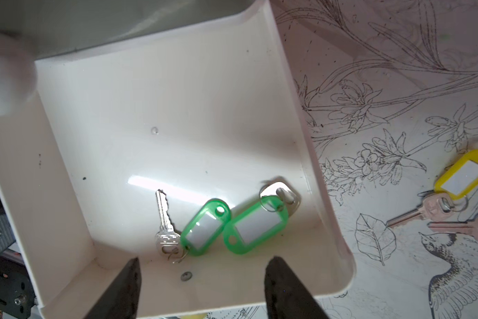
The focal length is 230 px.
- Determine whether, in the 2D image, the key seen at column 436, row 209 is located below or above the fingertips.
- In the 2D image, the key seen at column 436, row 209 is above the fingertips.
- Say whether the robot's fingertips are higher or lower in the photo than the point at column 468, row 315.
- The robot's fingertips are higher in the photo.
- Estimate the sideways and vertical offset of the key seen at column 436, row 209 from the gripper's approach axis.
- To line the gripper up with the key seen at column 436, row 209 in its own frame, it should move 20.4 centimeters right and 5.7 centimeters down.
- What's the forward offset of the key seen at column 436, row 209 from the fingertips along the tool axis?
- The approach depth from the fingertips to the key seen at column 436, row 209 is about 9.8 centimeters.
